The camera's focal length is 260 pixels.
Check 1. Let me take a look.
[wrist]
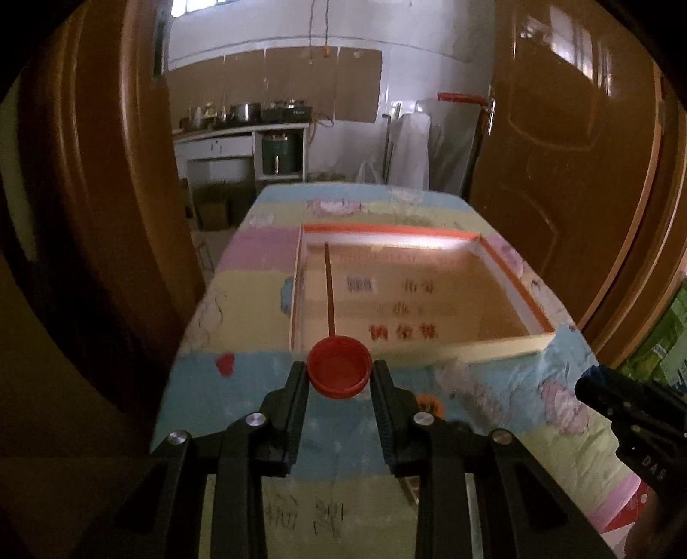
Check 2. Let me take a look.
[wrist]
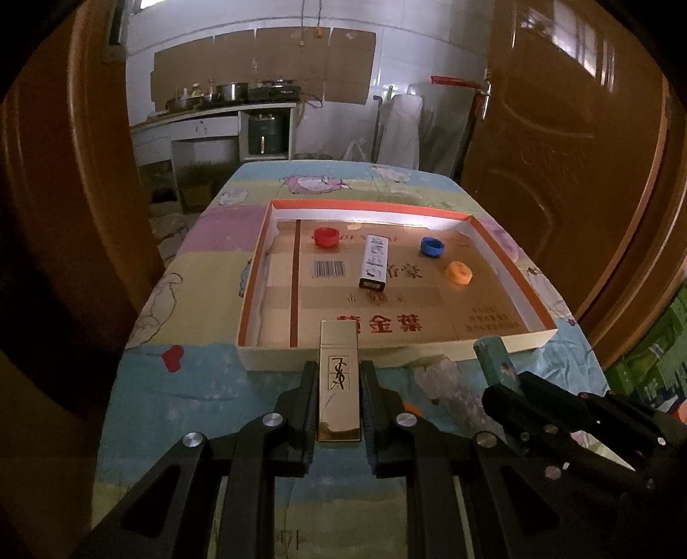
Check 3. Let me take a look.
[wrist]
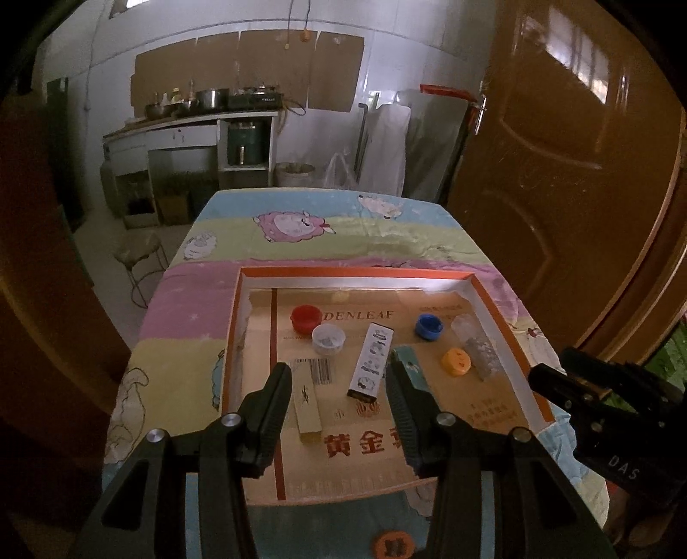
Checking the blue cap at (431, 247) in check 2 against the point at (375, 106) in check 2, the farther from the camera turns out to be the point at (375, 106) in check 2.
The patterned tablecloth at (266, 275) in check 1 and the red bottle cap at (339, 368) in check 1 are 23.7 centimeters apart.
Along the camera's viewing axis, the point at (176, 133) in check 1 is 130.3 centimeters out.
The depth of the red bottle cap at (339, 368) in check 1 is 12.0 centimeters.
